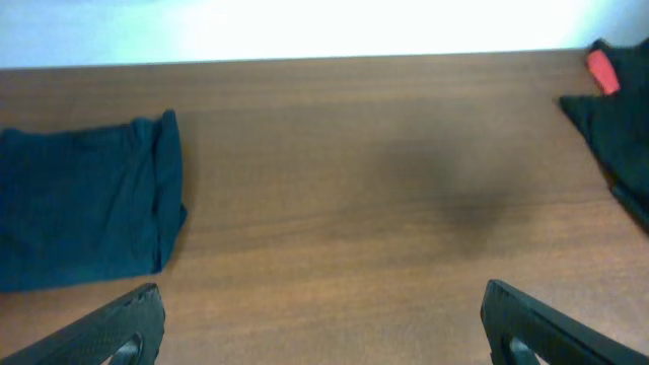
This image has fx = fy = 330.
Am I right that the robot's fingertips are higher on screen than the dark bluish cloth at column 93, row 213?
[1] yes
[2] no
[2] no
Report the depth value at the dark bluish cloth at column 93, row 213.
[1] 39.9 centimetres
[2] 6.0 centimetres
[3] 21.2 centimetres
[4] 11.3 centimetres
[1] 39.9 centimetres
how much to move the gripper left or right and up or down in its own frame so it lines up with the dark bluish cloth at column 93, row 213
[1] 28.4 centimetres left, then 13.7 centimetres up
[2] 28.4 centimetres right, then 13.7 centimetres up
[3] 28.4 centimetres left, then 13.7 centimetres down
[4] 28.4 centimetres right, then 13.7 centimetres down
[3] 28.4 centimetres left, then 13.7 centimetres down
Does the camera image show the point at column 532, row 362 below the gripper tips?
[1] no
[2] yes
[2] yes
